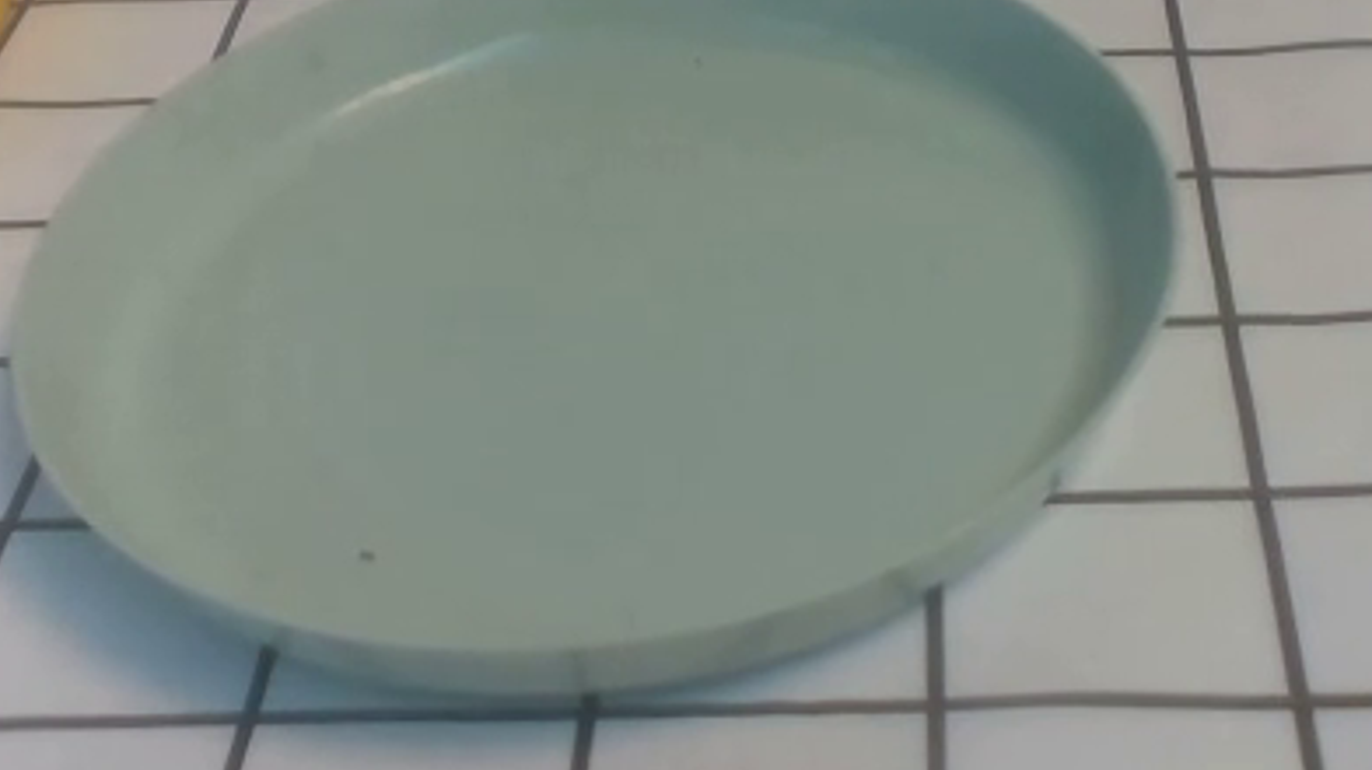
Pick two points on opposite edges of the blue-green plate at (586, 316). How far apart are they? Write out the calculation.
Real size ≈ 18.6 cm
Opposite edges: (25, 416), (1169, 214)
Size in pixels = sqrt((1169 - 25)^2 + (416 - 214)^2) = 1162 px
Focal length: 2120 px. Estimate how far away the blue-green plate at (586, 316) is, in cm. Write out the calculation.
Distance from the camera = focal length * real size / size in pixels = 2120 * 18.6 / 1162 = 33.9 cm
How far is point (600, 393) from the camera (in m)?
0.345
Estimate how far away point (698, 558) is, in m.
0.317
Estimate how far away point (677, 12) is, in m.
0.420
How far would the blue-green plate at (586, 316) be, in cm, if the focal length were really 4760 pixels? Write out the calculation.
Distance from the camera = focal length * real size / size in pixels = 4760 * 18.6 / 1162 = 76.2 cm
